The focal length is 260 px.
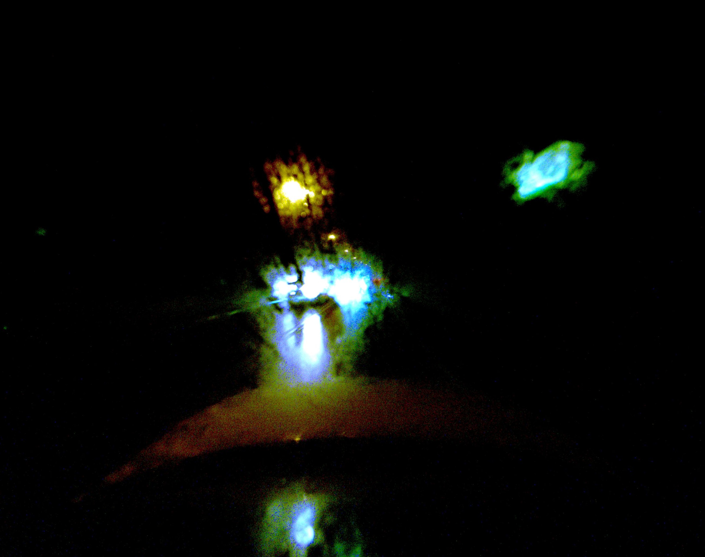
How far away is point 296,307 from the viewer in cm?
1609

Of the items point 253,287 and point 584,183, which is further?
point 253,287

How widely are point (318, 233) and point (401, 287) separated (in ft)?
30.1

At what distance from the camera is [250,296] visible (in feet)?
55.7

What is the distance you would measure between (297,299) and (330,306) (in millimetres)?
2421

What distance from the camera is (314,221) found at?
15258mm

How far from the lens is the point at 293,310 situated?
52.0 feet

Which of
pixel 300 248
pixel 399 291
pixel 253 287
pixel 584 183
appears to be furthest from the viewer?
pixel 300 248

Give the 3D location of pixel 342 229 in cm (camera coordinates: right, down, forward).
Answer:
(-110, -334, 1876)

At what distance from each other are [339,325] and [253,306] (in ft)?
22.8

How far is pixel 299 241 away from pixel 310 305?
350 inches

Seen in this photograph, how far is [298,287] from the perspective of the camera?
1614 cm

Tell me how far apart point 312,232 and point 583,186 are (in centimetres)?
1745

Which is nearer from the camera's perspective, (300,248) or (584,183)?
(584,183)

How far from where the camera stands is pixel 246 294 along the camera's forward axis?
16.3 metres

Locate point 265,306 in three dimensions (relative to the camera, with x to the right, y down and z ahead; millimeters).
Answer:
(-5290, 1673, 15111)

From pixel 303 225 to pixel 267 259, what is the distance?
456 cm

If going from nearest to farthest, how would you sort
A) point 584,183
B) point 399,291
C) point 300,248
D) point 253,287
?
1. point 584,183
2. point 253,287
3. point 399,291
4. point 300,248

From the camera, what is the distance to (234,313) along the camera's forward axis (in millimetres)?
11789

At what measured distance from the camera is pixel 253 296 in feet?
55.7

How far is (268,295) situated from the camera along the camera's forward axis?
63.5 ft

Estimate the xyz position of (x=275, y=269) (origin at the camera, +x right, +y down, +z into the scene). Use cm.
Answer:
(-664, -57, 2144)

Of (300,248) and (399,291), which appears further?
(300,248)
